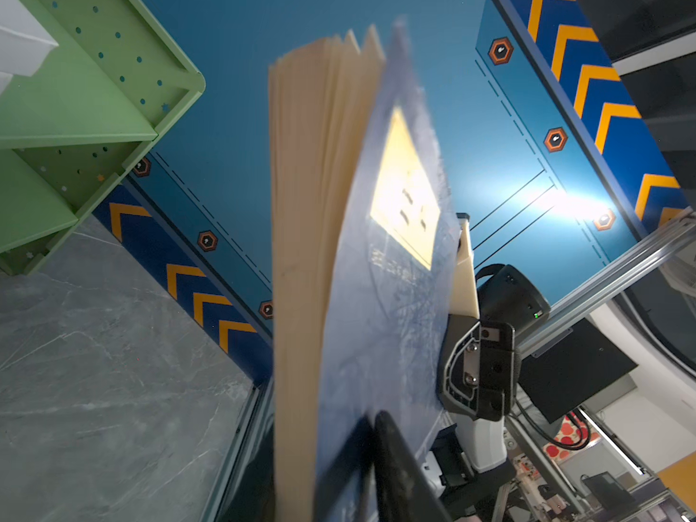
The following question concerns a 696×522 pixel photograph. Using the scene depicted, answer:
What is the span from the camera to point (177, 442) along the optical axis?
473mm

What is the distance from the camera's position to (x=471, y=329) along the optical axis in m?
0.232

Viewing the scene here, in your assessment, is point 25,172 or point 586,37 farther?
point 586,37

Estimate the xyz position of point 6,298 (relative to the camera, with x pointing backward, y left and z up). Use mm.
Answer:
(-390, 435, -44)

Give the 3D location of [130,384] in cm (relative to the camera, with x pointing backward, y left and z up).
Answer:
(-46.3, 32.0, -17.0)

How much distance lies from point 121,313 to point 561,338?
3.187 ft

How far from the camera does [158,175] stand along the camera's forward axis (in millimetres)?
645

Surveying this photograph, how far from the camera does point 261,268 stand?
2.298 feet

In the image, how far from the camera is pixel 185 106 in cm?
36.4

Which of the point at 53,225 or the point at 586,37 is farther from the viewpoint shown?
the point at 586,37

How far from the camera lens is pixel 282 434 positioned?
0.211ft

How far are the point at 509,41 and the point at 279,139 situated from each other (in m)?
0.707

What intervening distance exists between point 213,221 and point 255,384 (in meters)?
0.353

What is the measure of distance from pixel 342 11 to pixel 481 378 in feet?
2.015

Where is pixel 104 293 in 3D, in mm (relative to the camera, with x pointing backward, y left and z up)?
(-515, 403, -50)

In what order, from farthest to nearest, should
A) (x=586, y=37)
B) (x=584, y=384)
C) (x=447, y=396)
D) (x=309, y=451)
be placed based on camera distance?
(x=584, y=384)
(x=586, y=37)
(x=447, y=396)
(x=309, y=451)

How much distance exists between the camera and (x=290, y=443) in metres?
0.064

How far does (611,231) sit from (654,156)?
0.151 meters

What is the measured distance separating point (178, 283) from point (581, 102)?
0.894m

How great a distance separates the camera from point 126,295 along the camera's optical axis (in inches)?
21.65

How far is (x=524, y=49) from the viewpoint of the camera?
0.591m

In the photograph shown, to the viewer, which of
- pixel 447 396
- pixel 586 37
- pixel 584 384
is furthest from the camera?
pixel 584 384

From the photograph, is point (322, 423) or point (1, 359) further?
point (1, 359)
